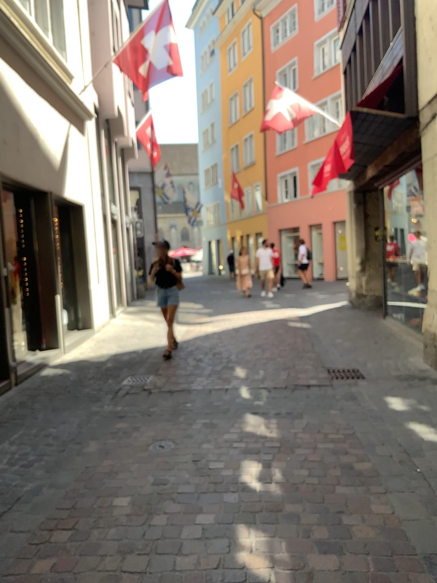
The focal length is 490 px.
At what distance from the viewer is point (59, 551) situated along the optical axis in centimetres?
237

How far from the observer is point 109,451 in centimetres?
356

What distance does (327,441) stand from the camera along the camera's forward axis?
3.51 meters

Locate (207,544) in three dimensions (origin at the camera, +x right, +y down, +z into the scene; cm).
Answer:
(-6, 119, 231)

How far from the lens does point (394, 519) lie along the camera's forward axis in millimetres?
2496

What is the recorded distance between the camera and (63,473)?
10.6ft

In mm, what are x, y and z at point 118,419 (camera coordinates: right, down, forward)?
(-869, 1110, 4246)

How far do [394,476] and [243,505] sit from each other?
0.97m

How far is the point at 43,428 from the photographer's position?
161 inches

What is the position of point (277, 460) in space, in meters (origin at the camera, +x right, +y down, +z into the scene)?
(0.38, 1.11, 3.23)

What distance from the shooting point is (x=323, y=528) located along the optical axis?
2418 millimetres

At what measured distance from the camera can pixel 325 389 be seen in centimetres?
488

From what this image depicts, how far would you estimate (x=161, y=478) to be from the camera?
305 centimetres

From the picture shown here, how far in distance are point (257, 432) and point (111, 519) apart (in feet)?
4.71
